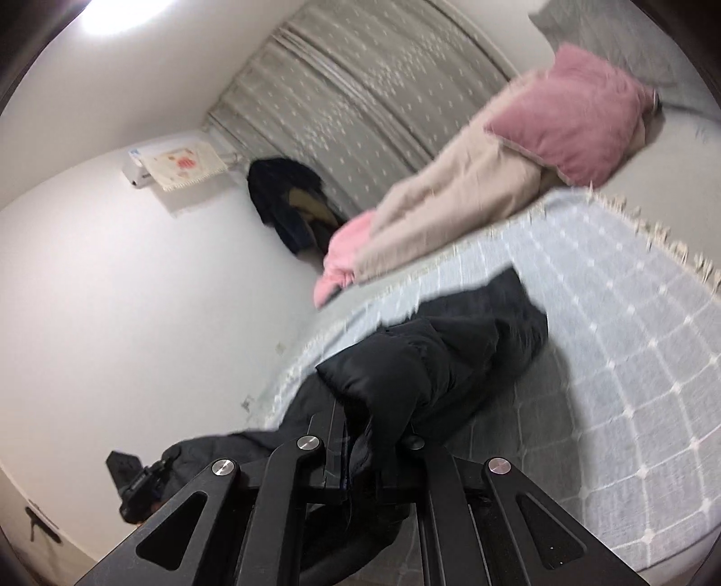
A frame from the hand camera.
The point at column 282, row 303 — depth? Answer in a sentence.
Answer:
The distance from the camera to the point at column 282, row 303 is 7.0 ft.
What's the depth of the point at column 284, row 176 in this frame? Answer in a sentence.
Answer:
The point at column 284, row 176 lies at roughly 7.4 ft from the camera.
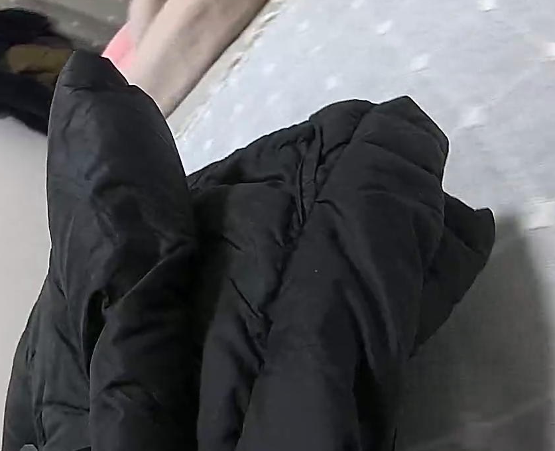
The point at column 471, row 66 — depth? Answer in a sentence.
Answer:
The distance from the camera to the point at column 471, row 66 is 0.7 ft.
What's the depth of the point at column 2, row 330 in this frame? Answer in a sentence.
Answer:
The point at column 2, row 330 lies at roughly 4.2 ft from the camera.
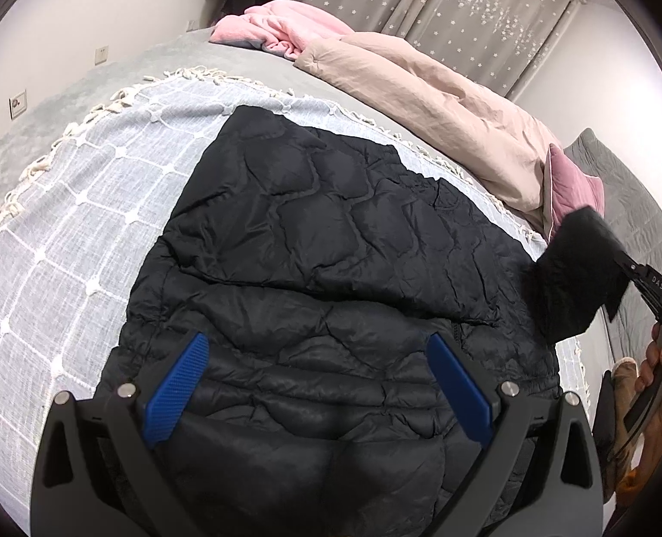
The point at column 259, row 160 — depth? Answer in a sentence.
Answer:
The distance from the camera to the point at column 259, row 160 is 0.7 ft.
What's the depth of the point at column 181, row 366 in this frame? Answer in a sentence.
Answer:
The point at column 181, row 366 lies at roughly 0.3 ft from the camera.
